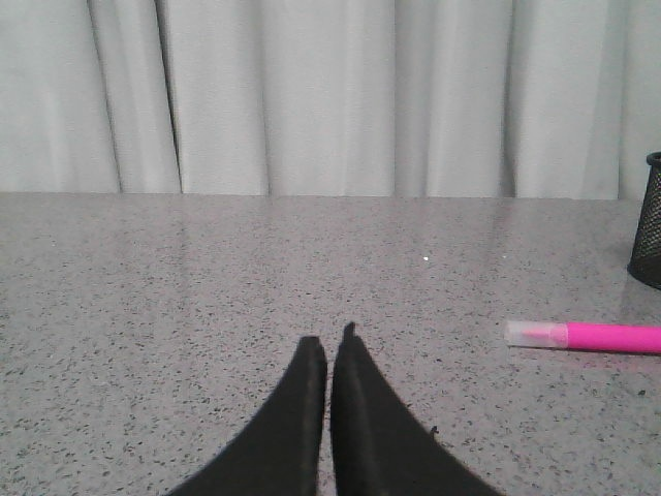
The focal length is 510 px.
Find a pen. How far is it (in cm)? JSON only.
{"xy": [585, 335], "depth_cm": 31.4}
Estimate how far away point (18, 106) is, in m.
0.59
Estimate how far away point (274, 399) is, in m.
0.08
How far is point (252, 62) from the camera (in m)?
0.59
